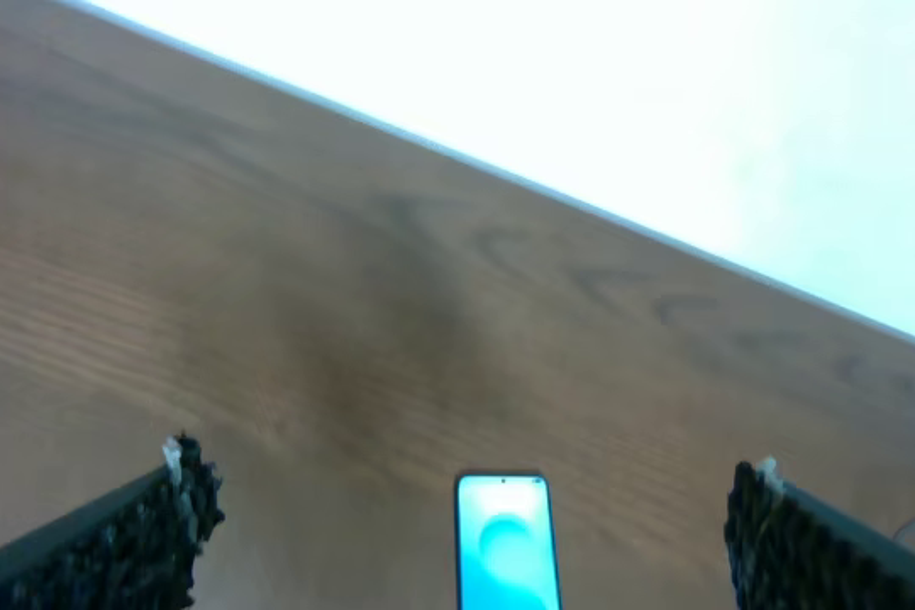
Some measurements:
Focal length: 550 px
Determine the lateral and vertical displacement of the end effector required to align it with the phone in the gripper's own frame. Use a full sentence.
For the TCP to aim directly at the phone, the required in-plane correction is 23 millimeters to the right and 265 millimeters down.
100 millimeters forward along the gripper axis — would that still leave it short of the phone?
Yes
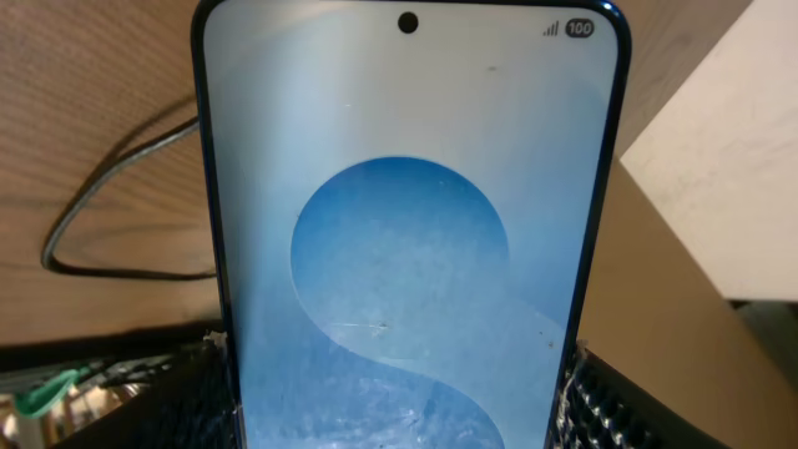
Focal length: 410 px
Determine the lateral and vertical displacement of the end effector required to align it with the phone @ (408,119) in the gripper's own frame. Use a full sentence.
For the TCP to aim directly at the phone, the required in-plane correction is 2 millimeters to the right and 57 millimeters up.
